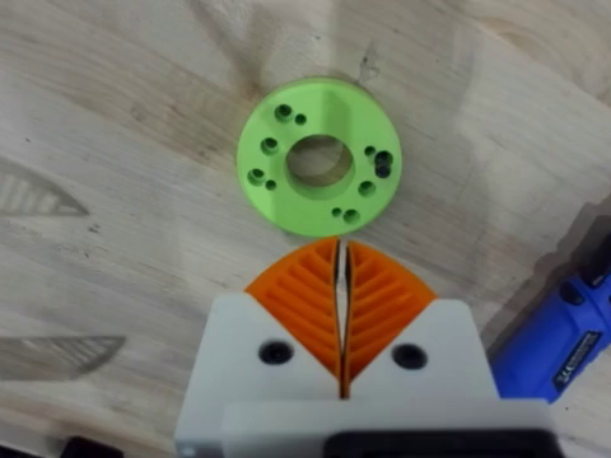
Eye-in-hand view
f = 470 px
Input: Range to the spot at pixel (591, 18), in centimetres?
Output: It's about 23.0 cm away.
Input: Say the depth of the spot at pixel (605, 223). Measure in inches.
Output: 11.5 in or so.
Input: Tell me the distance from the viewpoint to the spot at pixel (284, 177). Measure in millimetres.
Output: It's about 259 mm away.
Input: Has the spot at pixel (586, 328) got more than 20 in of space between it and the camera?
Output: nope
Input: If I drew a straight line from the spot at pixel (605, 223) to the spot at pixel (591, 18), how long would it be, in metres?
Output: Somewhere around 0.130 m.
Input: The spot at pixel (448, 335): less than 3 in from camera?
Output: nope
